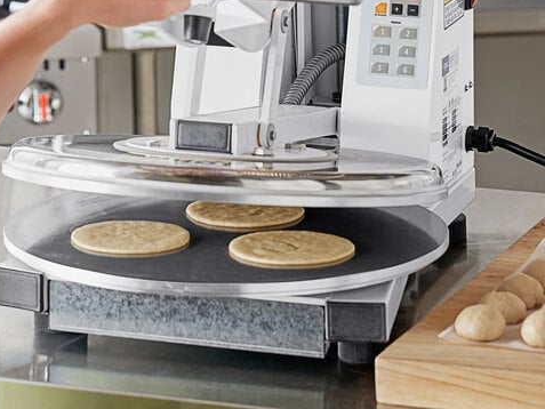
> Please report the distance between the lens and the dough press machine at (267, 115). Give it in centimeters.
235.7 cm
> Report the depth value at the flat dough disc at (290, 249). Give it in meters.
2.321 m
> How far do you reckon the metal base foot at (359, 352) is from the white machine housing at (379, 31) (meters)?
0.403 m
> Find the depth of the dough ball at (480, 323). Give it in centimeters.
221.5 cm
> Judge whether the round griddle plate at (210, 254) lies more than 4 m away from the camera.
no
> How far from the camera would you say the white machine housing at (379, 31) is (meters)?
2.489 m
